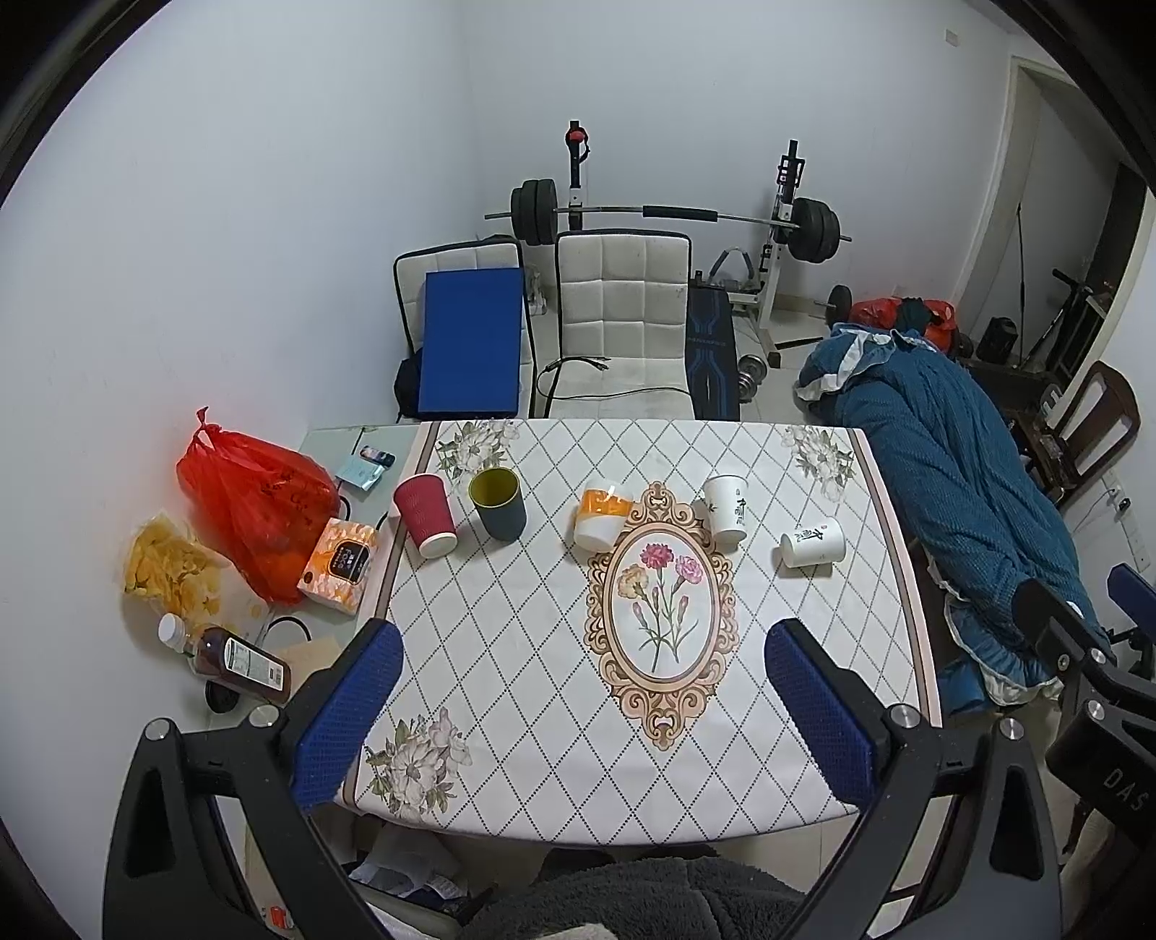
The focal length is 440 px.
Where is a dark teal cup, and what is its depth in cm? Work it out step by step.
Location: (495, 491)
Edge pixels: (488, 469), (512, 541)
Span in the image = √((512 - 488)² + (541 - 469)²) = 76 px
Actual span ≈ 11.7 cm
Depth = focal length × actual span / span in the image = 440 × 11.7 / 76 = 67.7 cm
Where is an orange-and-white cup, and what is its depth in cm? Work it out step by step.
Location: (604, 507)
Edge pixels: (590, 550), (613, 482)
Span in the image = √((613 - 590)² + (550 - 482)²) = 72 px
Actual span ≈ 10.5 cm
Depth = focal length × actual span / span in the image = 440 × 10.5 / 72 = 64.2 cm
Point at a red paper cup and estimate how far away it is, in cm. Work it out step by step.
Location: (423, 504)
Edge pixels: (412, 476), (445, 554)
Span in the image = √((445 - 412)² + (554 - 476)²) = 85 px
Actual span ≈ 13.2 cm
Depth = focal length × actual span / span in the image = 440 × 13.2 / 85 = 68.3 cm
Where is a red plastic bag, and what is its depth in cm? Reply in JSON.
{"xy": [266, 500], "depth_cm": 56.8}
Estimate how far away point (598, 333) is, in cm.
138.7
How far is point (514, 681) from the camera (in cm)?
55.2
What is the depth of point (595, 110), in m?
1.549
